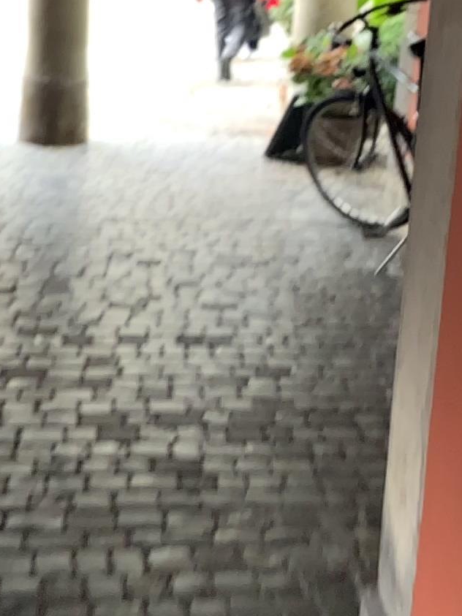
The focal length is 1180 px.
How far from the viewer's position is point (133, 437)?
3213mm

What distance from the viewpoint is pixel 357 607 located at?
2.16m

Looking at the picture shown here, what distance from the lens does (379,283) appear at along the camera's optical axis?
4.60 metres

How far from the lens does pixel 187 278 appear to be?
4527 millimetres

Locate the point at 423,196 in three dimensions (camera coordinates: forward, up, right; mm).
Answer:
(1776, 168, 289)

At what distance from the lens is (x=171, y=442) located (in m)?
3.20

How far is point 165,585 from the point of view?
2544 mm

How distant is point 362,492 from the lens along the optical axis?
9.78ft

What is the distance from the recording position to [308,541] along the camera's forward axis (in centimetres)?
275

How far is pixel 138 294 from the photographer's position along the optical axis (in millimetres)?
4332
